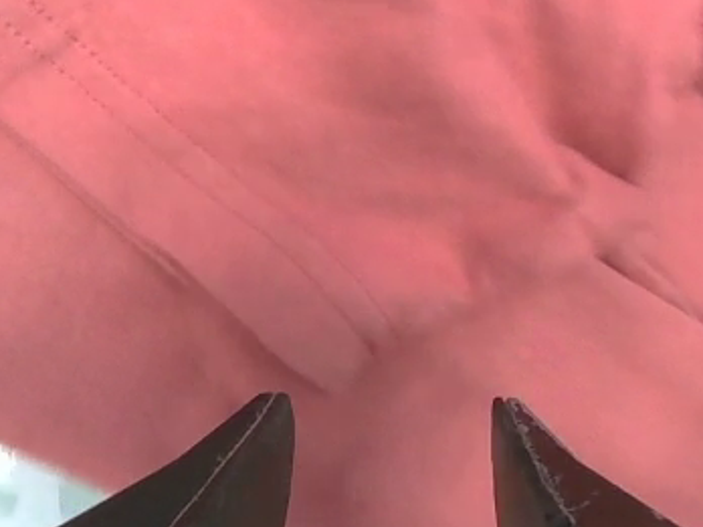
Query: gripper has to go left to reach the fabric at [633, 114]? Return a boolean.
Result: False
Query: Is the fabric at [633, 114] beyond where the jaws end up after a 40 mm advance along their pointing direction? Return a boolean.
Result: True
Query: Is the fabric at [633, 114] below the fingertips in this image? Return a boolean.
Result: False
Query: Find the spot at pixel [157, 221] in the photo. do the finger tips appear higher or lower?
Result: Lower
